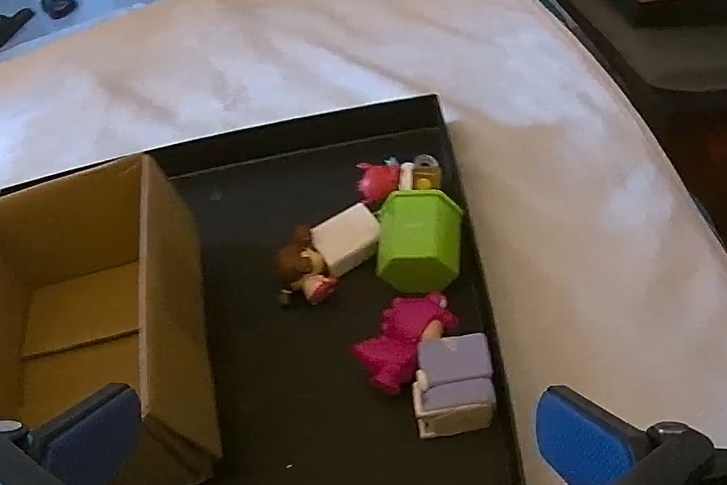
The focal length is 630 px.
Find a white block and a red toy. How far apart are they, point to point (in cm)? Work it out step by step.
White block: at (349, 239), depth ≈ 41.7 cm
Red toy: at (419, 319), depth ≈ 35.7 cm
Gap in the image plane ≈ 6.0 cm
Depth gap = 41.7 - 35.7 = 6.0 cm
Total distance = √(gap in the image plane² + depth gap²) = √(6.0² + 6.0²) = 8.5 cm
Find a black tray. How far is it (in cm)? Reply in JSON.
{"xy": [326, 470], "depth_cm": 33.9}
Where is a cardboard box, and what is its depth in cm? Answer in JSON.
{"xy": [74, 288], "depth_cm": 45.3}
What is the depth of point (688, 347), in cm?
32.5
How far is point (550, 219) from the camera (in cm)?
41.0
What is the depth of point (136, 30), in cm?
76.5
